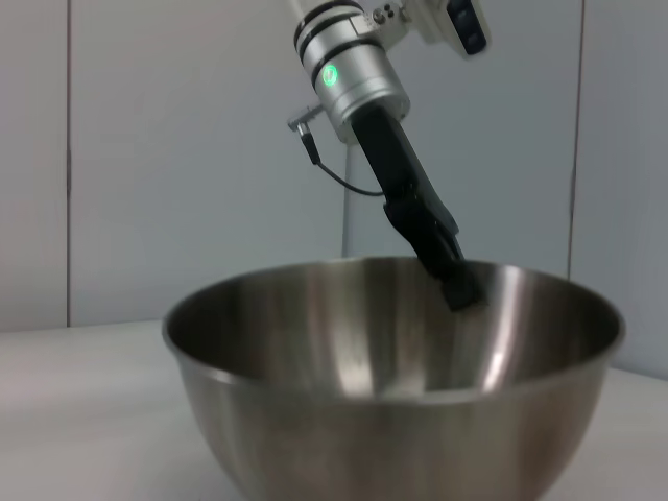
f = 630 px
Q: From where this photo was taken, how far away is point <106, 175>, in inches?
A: The depth is 30.8 in.
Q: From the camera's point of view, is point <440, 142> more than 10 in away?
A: Yes.
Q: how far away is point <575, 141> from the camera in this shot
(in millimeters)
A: I'd say 707 mm.
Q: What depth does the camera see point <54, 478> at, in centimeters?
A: Roughly 38.6 cm.
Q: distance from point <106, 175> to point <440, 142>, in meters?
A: Roughly 0.429 m in a straight line.
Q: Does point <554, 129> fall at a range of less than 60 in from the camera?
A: Yes.
